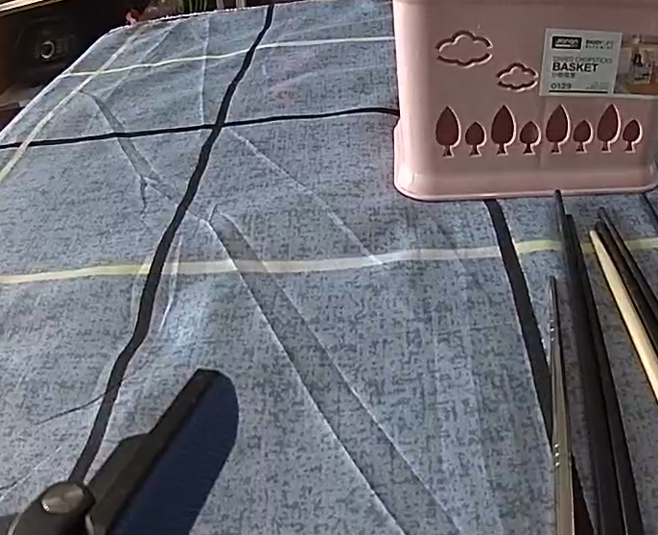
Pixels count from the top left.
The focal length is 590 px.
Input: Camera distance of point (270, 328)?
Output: 9.3 inches
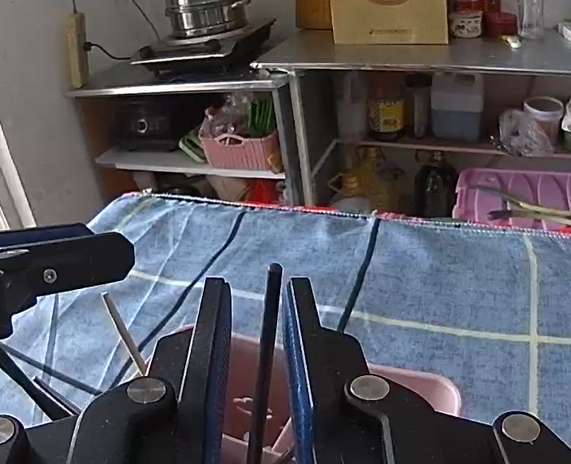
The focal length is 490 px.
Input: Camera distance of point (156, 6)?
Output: 64.1 inches
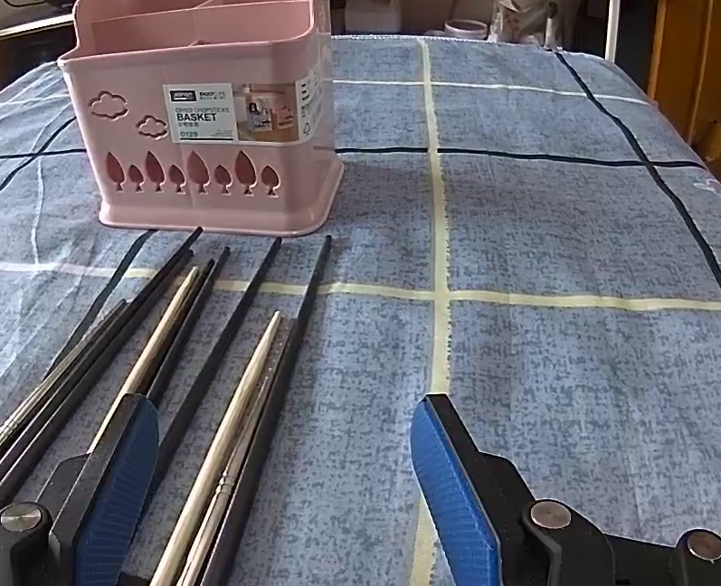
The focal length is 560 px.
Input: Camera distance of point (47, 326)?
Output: 9.7 inches
